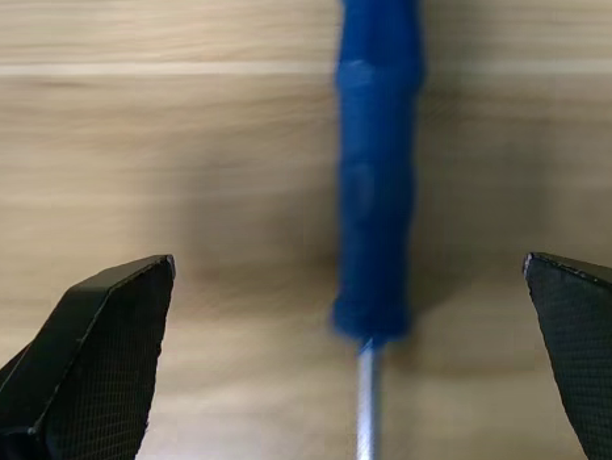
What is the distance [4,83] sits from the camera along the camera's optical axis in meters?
0.127

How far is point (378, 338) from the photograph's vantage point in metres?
0.106

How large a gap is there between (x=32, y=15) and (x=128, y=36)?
0.025 meters

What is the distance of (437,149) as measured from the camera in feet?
0.392

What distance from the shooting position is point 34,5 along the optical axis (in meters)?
0.127

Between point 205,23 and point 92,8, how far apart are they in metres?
0.029

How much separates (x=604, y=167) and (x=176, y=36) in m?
0.106

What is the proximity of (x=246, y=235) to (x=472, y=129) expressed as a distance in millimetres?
58

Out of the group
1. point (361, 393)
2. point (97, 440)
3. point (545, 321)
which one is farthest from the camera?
point (361, 393)

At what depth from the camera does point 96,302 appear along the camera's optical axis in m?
0.072

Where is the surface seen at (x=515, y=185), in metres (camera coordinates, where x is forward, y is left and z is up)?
(0.119, -0.048, 0.010)

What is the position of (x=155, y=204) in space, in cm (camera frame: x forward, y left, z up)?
(12.2, 3.5, 0.6)

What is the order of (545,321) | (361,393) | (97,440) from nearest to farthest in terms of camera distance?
(97,440) < (545,321) < (361,393)

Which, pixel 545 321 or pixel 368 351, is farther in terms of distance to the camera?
pixel 368 351

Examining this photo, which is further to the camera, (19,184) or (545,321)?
(19,184)

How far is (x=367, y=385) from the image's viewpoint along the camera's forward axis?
0.370 feet

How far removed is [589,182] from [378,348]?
0.062 metres

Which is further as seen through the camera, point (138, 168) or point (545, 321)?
point (138, 168)

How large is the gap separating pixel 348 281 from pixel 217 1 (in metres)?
0.075

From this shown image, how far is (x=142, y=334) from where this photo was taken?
0.083 m

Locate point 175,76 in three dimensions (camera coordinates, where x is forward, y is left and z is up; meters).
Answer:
(0.125, 0.032, 0.037)

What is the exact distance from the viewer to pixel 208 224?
0.397 ft

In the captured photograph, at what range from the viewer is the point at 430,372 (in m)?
0.112
